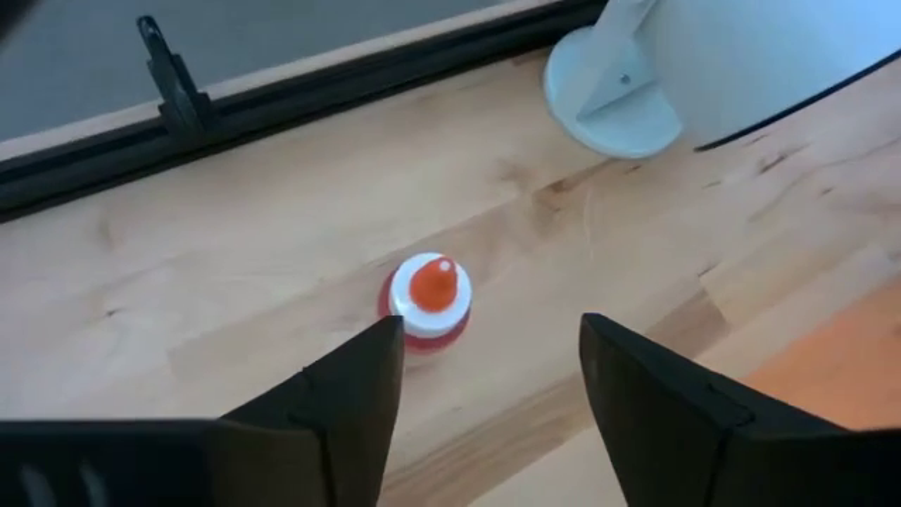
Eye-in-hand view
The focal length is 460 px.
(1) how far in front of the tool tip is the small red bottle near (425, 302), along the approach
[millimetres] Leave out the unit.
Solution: 43
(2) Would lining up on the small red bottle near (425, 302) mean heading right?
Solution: no
